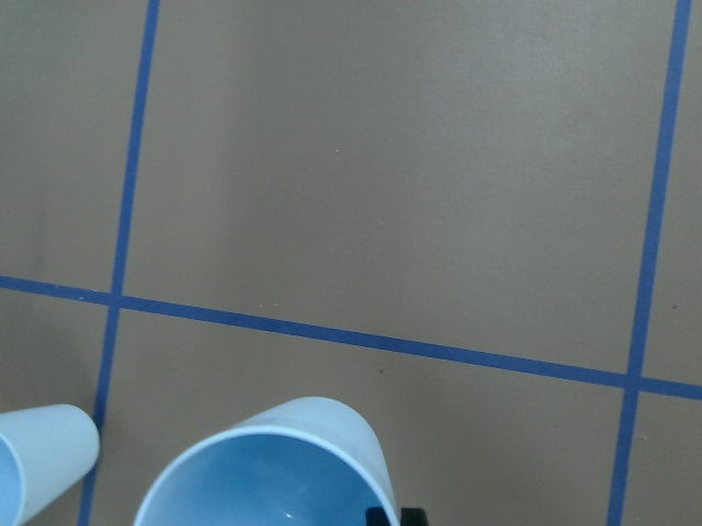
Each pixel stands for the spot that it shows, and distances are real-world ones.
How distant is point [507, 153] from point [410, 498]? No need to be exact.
Around 26 centimetres.
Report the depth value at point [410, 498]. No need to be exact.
Point [410, 498] sits about 37 centimetres away.
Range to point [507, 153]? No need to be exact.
I'd say 37 centimetres.
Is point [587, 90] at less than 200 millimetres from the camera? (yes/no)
no
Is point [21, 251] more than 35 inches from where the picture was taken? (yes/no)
no
